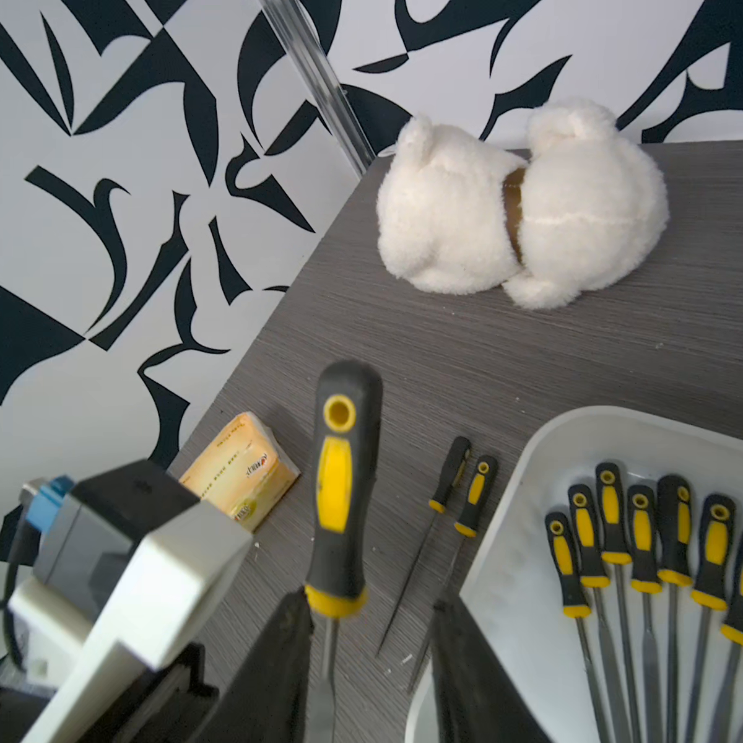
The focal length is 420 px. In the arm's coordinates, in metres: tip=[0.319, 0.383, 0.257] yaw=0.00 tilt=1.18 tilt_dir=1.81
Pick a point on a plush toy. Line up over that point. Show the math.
Plush toy: pixel (550, 225)
Where the gripper would land: (572, 680)
Gap right in the image ≈ 0.070 m (measured parallel to the ground, though from here the point appears left of the landing spot)
Gap up in the image ≈ 0.263 m
Image right, in the arm's axes = (cos(yaw), sin(yaw)) = (cos(0.00), sin(0.00)) = (1.000, 0.000)
Image up, in the arm's axes = (-sin(yaw), cos(yaw)) = (0.000, 1.000)
Move = gap right · image right + gap up · image up = 0.070 · (1.000, 0.000) + 0.263 · (0.000, 1.000) = (0.070, 0.263) m
Goal = tip + move = (0.319, 0.383) + (0.070, 0.263) = (0.389, 0.646) m
Distance to move = √(0.070² + 0.263²) = 0.272 m
Lined up before moving (within 0.02 m)? 0.272 ≥ 0.02, so no
